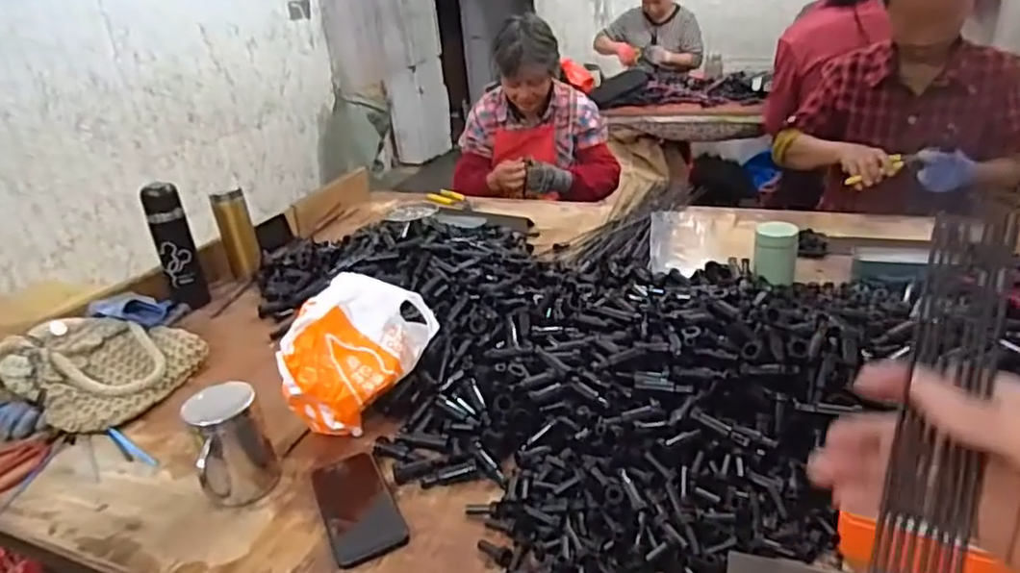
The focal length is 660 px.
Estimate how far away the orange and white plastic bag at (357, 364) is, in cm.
84.0
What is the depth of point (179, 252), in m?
1.181
